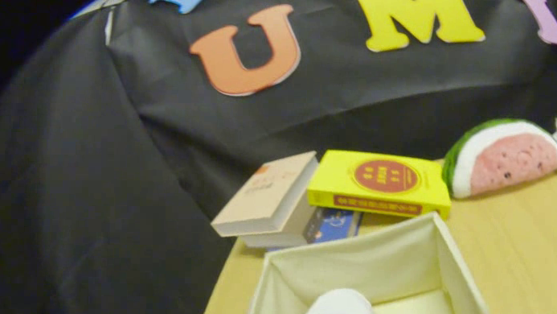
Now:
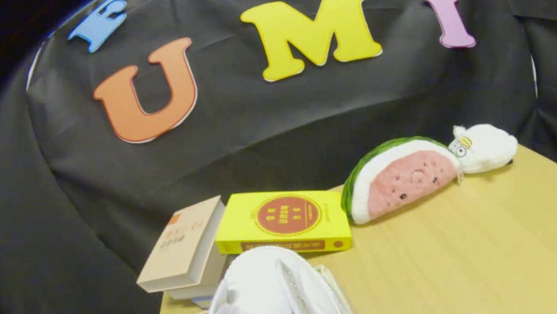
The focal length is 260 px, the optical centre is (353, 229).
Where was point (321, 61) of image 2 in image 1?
[426, 38]
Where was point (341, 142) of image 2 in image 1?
[444, 119]
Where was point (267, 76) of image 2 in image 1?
[371, 45]
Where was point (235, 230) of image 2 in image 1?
[330, 183]
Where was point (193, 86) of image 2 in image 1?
[295, 48]
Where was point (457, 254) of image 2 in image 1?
[553, 241]
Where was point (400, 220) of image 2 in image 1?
[500, 200]
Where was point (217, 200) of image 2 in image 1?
[311, 155]
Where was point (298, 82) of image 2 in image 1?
[401, 56]
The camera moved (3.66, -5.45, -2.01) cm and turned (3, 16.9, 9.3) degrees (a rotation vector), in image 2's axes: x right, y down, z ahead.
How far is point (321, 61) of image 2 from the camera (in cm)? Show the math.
Same point in image 1: (426, 38)
Lens distortion: too large to triangulate
Estimated depth: about 54.2 cm
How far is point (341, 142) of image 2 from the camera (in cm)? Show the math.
Same point in image 1: (444, 119)
Lens distortion: too large to triangulate
Estimated depth: about 70.7 cm
